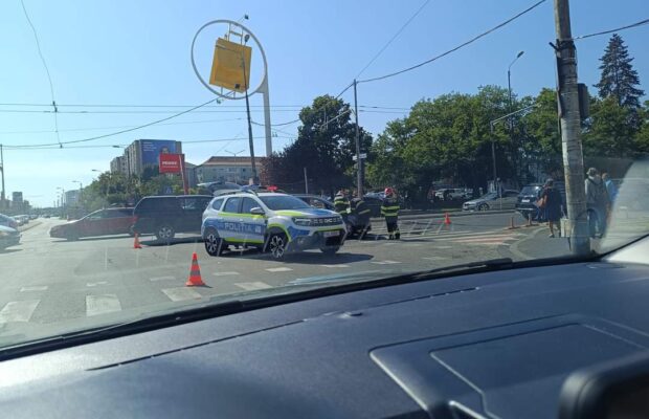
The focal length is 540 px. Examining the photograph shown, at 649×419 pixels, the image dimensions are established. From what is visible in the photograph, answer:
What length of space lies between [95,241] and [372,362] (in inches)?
909

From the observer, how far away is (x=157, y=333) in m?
2.53

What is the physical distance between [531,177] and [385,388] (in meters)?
53.1

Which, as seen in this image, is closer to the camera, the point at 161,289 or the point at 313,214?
the point at 161,289

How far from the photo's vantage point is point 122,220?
2517 cm

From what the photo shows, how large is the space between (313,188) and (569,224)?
1584 inches

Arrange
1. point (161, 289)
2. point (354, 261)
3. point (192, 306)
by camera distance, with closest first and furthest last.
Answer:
point (192, 306)
point (161, 289)
point (354, 261)

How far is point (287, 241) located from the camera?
1280cm

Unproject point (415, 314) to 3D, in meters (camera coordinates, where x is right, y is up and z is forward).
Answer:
(0.43, -0.50, 2.56)

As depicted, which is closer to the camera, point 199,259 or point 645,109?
point 199,259

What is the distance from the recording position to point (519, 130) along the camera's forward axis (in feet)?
176

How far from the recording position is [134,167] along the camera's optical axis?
96.3 feet

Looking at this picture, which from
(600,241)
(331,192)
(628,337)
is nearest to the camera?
(628,337)

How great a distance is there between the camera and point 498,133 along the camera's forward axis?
5238 cm

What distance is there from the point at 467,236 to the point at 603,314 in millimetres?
15796

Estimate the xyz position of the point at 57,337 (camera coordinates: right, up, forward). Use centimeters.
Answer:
(-124, -59, 251)

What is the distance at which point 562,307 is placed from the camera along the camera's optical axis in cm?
256

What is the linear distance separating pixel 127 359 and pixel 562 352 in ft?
5.59

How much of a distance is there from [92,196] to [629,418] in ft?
102

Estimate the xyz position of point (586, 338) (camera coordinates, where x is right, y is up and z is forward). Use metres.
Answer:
(1.04, -0.51, 2.16)

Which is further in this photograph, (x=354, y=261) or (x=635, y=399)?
(x=354, y=261)

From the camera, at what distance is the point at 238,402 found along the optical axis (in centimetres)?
175

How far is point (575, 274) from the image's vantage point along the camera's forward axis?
135 inches
